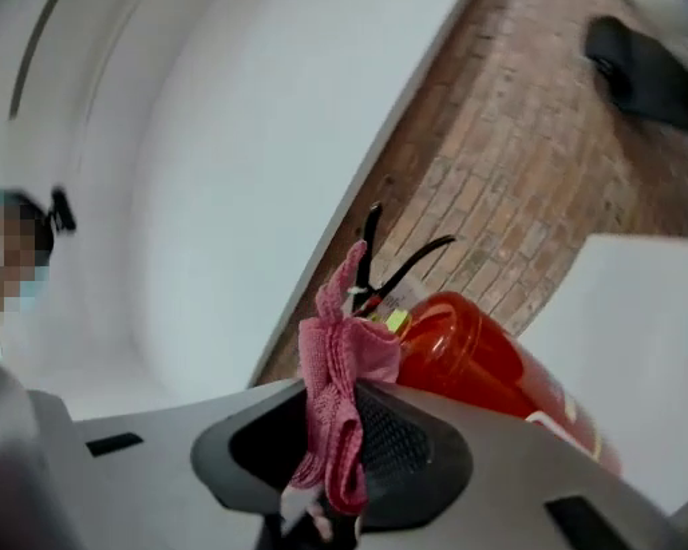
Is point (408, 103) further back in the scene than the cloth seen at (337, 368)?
yes
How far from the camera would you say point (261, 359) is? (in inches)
30.8
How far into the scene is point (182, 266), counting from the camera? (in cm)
90.5
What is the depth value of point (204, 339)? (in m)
0.942
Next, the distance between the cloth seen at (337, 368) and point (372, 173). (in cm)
65.8
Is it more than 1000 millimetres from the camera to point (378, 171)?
no
